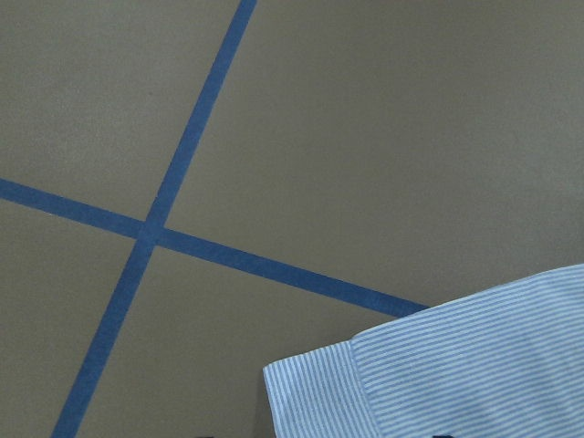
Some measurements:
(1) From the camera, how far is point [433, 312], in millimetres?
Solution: 214 millimetres
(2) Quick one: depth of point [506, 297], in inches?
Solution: 8.7 inches
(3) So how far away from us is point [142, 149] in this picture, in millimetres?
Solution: 234 millimetres
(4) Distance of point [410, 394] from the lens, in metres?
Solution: 0.197 metres
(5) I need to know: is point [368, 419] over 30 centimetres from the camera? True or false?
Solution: False
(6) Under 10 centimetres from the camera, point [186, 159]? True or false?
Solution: False
